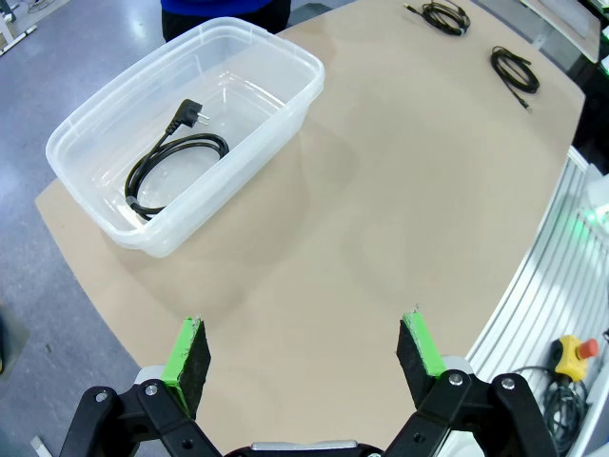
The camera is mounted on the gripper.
the spot at (57, 23) depth beyond the spot at (139, 161) = 1.452 metres
the spot at (57, 23) distance from the spot at (254, 369) = 3.057 metres
d(the spot at (219, 129), the spot at (267, 414)) = 0.387 metres
